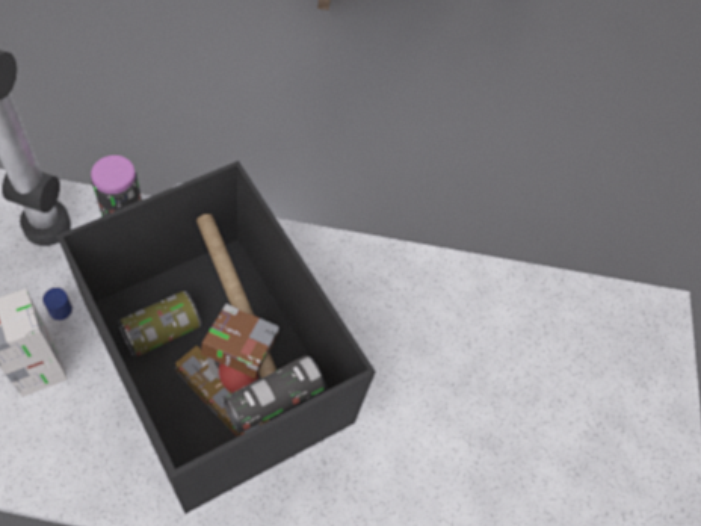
Along the camera's viewing axis, the jar at pixel (115, 183) is 1.2 m out.
Of the box at pixel (20, 342) and the surface at (115, 322), the one in front from the camera's view is the box at pixel (20, 342).
The image puts the can at pixel (274, 393) at a depth of 1.0 m.
distance from the box at pixel (20, 342) to the surface at (314, 241) is roughly 0.6 m
